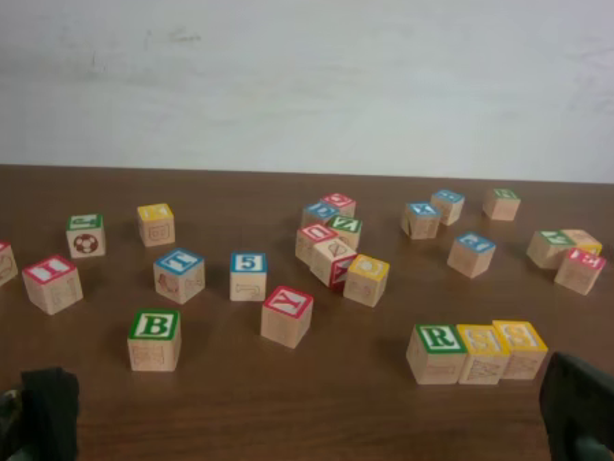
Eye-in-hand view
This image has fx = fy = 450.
<question>Is it more than 99 cm from the camera to point (37, 71)? True or false?</question>
<answer>False</answer>
<question>Is it more than 60 cm from the camera to point (395, 432)? True or false?</question>
<answer>False</answer>
<question>Is it more than 100 cm from the camera to point (163, 134)? True or false?</question>
<answer>False</answer>
<question>Is it more than 100 cm from the camera to point (212, 164)? True or false?</question>
<answer>False</answer>
<question>Is it more than 40 cm from the camera to point (222, 149)? True or false?</question>
<answer>True</answer>
<question>Is it more than 100 cm from the camera to point (384, 12)? True or false?</question>
<answer>False</answer>
